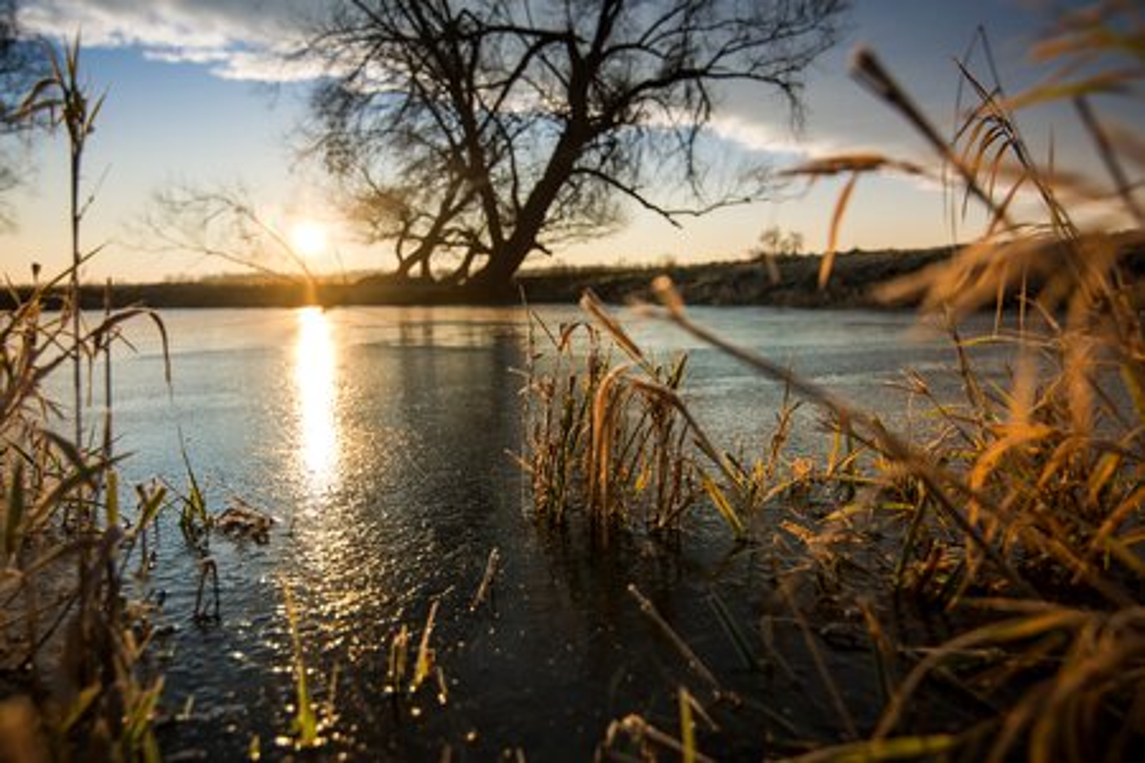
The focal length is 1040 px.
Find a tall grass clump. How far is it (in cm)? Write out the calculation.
Pixel: (614, 433)
Opposite edges: (533, 324), (736, 535)
Span in the image = √((736 − 533)² + (535 − 324)²) = 293 px
Real span ≈ 65.0 cm
Depth = focal length × real span / span in the image = 1040 × 65.0 / 293 = 230.7 cm
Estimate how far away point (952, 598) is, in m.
1.824
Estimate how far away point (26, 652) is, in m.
1.757
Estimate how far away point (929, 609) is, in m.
1.875
